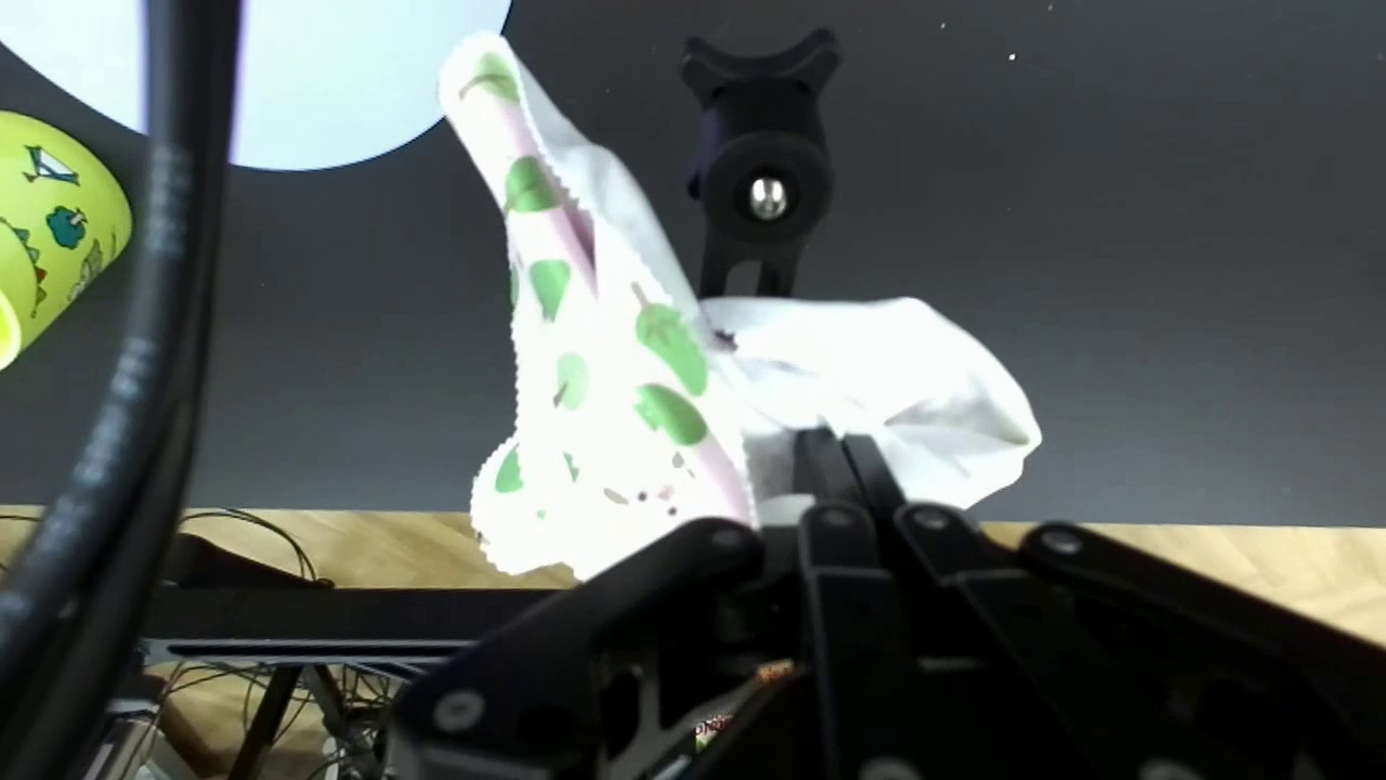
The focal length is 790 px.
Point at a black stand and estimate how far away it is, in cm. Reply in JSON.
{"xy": [767, 152], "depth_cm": 14.3}
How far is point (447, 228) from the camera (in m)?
0.420
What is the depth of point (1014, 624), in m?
0.095
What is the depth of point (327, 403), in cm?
50.4
